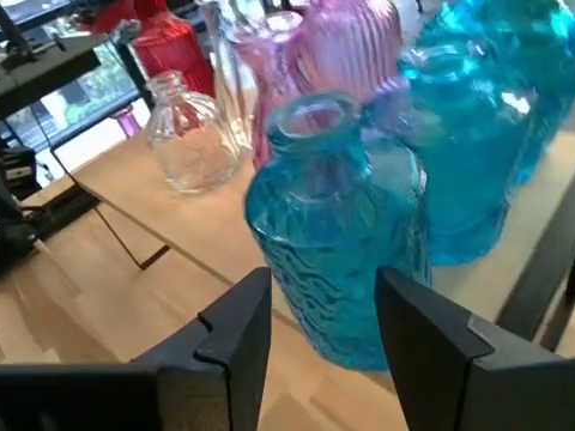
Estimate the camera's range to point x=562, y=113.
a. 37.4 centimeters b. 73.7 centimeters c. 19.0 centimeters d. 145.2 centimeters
c
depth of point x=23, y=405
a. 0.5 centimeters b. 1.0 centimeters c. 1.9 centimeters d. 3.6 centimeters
d
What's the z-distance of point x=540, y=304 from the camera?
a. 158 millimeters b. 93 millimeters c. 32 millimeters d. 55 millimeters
a
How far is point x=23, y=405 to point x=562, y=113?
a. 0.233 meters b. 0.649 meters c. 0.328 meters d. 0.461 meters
a
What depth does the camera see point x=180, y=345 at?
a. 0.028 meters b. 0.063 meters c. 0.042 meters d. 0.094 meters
b
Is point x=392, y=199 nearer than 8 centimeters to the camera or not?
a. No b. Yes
a
